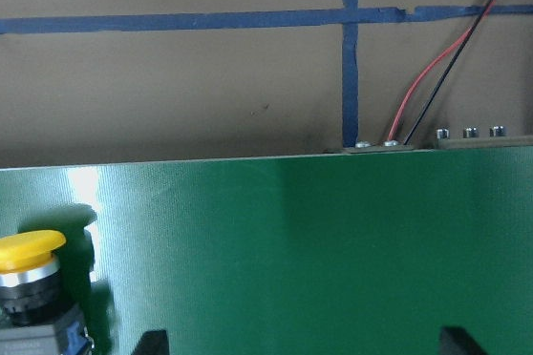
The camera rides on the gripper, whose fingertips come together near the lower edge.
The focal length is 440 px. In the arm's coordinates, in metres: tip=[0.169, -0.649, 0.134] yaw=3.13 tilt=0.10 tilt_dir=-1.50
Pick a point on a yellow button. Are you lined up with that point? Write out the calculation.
Yellow button: pixel (21, 252)
Where the gripper would land: (293, 288)
Gap right in the image ≈ -0.130 m
Gap up in the image ≈ 0.024 m
Image right, in the arm's axes = (cos(yaw), sin(yaw)) = (cos(3.13), sin(3.13)) = (-1.000, 0.012)
Image up, in the arm's axes = (-sin(yaw), cos(yaw)) = (-0.012, -1.000)
Move = gap right × image right + gap up × image up = -0.130 × (-1.000, 0.012) + 0.024 × (-0.012, -1.000) = (0.130, -0.026) m
New position = tip + move = (0.169, -0.649) + (0.130, -0.026) = (0.299, -0.675) m
Length of the move = √(0.130² + (-0.026)²) = 0.133 m
Lined up (within 0.02 m)? 0.133 ≥ 0.02, so no
